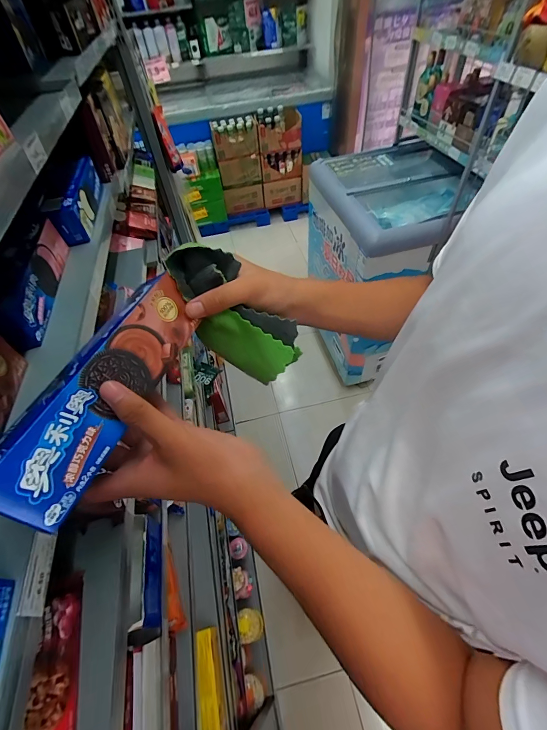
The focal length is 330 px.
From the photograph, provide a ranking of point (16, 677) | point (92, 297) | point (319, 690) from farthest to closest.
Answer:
point (319, 690) → point (92, 297) → point (16, 677)

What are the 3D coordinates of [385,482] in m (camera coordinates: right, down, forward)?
(0.105, 0.110, 0.309)

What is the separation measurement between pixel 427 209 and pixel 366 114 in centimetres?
159.2

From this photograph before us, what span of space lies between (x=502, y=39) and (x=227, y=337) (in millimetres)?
1198

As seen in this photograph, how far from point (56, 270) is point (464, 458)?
1.715 ft

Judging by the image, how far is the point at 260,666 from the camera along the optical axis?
3.424 feet

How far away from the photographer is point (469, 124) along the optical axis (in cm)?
102.9

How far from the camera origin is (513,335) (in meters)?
0.189

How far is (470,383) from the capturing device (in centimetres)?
21.3

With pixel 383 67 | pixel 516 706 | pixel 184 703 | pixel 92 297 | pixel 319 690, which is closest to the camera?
pixel 516 706

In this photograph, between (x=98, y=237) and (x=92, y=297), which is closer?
(x=92, y=297)

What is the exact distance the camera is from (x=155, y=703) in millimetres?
380

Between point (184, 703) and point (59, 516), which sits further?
point (184, 703)

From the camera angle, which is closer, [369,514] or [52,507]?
[52,507]

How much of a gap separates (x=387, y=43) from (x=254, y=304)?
259.5cm

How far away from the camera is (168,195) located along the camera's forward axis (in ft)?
4.496

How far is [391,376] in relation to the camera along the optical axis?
0.310 m

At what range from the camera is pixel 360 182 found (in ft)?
4.322

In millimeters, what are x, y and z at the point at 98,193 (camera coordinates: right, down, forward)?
(-318, -311, 597)

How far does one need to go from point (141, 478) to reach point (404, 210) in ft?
4.306

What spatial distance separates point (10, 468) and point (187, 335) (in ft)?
0.527

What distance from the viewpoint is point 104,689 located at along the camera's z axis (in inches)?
13.73

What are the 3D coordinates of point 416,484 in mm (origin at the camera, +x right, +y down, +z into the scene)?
(113, 94, 260)
